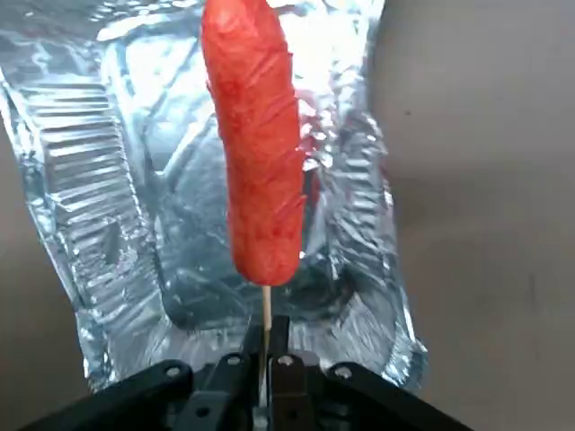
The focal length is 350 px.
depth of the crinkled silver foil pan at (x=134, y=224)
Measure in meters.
0.196m

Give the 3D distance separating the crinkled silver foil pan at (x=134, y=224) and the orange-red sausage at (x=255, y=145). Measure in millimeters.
113mm

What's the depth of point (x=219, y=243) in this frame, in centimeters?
19.5cm

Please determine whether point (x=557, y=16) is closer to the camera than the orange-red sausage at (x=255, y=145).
No

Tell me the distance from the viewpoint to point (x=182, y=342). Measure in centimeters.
19.9cm

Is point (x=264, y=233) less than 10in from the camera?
Yes

